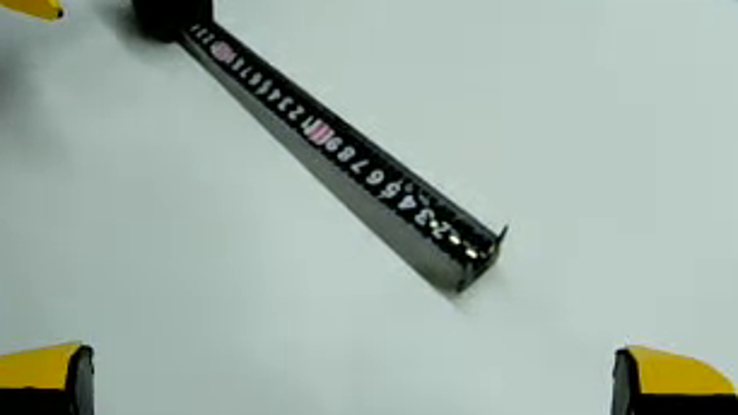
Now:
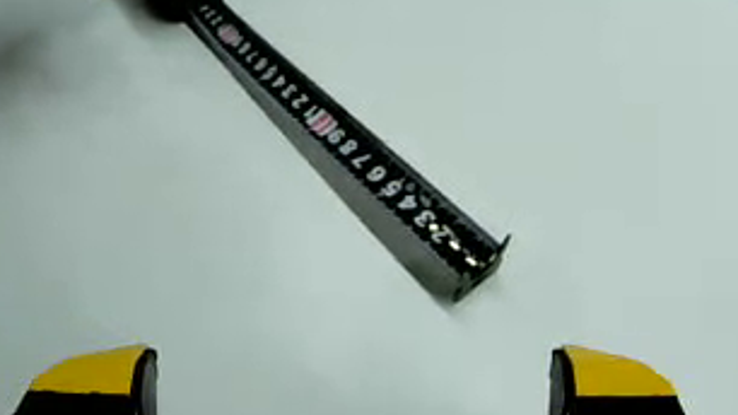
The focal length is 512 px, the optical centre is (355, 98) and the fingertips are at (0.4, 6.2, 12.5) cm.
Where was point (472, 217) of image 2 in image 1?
[470, 212]
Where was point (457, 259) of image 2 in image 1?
[458, 252]
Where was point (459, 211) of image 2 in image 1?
[457, 207]
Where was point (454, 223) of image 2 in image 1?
[453, 219]
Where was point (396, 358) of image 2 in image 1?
[408, 352]
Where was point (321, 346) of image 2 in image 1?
[319, 347]
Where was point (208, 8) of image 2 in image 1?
[200, 27]
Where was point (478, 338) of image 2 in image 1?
[485, 330]
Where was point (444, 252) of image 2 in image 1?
[446, 246]
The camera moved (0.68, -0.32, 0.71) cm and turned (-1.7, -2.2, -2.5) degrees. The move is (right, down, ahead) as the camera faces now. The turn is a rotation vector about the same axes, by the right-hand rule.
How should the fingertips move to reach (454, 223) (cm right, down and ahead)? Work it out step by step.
Match in image 1: (453, 219)
Lens distortion: small
With the camera's turn undone = (453, 219) rotated by (1.7, 2.2, 2.5) degrees = (468, 209)
Disparity in x = 468 − 454 = 14 px
Pixels from centre = 468 − 355 = 113 px
Depth = (focal length × move right − pixels from centre × move ahead) ÷ disparity = (512 × 0.68 − 113 × 0.71) ÷ 14 = (348.16 − 80.23) ÷ 14 = 267.93 ÷ 14 = 19.1 cm
Right of the camera ≈ 3.8 cm
Down from the camera ≈ 4.8 cm
From the fingertips = (right, down, depth) − fingertips = (3.8, 4.8, 19.1) − (0.4, 6.2, 12.5) = (3.4, -1.4, 6.6) cm
Would the fingertips close on that exact spot? no
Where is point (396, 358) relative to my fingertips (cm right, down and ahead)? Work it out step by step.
Match in image 1: (408, 352)
Lens distortion: significant, but it mostly cancels in the depth
With the camera's turn undone = (408, 352) rotated by (1.7, 2.2, 2.5) degrees = (416, 337)
Disparity in y = 337 − 358 = -21 px
Pixels from centre = 337 − 98 = 239 px
Depth = (focal length × move down − pixels from centre × move ahead) ÷ disparity = (512 × (-0.32) − 239 × 0.71) ÷ (-21) = (-163.84 − 169.69) ÷ (-21) = -333.53 ÷ (-21) = 15.9 cm
Right of the camera ≈ 1.4 cm
Down from the camera ≈ 8.9 cm
From the fingertips = (right, down, depth) − fingertips = (1.4, 8.9, 15.9) − (0.4, 6.2, 12.5) = (1.0, 2.7, 3.4) cm
Would the fingertips close on that exact spot? no
